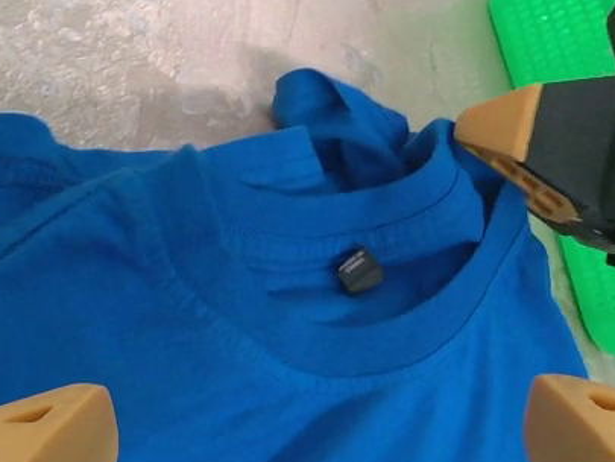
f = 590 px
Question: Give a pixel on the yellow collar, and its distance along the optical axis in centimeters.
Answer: I can't answer that: there isn't a yellow collar in the photo.

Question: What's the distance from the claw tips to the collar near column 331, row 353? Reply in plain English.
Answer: Right now, the collar near column 331, row 353 is 9.9 centimeters from the gripper tips.

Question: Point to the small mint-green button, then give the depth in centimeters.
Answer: I don't see any small mint-green button in this image.

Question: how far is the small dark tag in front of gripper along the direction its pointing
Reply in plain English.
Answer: Measured along the approach axis, the fingertips are short of the small dark tag by 11.5 centimeters.

